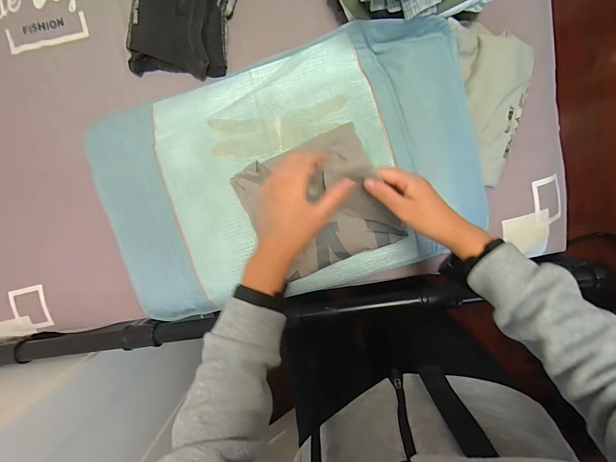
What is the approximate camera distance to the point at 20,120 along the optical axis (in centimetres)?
67.8

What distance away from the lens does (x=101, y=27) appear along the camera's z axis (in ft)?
2.122

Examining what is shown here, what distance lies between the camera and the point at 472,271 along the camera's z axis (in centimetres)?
38.4

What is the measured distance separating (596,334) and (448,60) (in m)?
0.467

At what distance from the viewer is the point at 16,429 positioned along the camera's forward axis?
495 mm

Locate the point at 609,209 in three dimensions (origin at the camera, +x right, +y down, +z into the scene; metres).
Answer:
(1.213, -0.086, 1.305)

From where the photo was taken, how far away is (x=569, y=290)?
34.2 cm

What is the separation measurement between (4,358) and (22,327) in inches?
2.76

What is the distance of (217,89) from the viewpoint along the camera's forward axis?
2.100 ft

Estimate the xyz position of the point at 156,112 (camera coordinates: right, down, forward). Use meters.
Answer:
(-0.295, -0.231, 0.632)

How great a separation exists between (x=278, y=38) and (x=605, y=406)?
0.726m

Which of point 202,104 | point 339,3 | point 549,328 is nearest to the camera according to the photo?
point 549,328

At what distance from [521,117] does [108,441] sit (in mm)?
1000

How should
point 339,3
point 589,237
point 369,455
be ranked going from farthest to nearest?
1. point 589,237
2. point 339,3
3. point 369,455

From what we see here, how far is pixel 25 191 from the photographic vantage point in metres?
0.702

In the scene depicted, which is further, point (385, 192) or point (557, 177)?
point (557, 177)

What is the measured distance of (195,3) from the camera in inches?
23.75

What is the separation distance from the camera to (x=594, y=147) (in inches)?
49.32

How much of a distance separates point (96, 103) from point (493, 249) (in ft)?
2.510

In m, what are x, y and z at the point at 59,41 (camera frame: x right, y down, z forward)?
(-0.500, -0.381, 0.652)

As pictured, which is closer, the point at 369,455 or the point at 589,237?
the point at 369,455

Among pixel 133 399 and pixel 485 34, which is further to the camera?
pixel 133 399

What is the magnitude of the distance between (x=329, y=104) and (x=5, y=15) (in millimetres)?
673
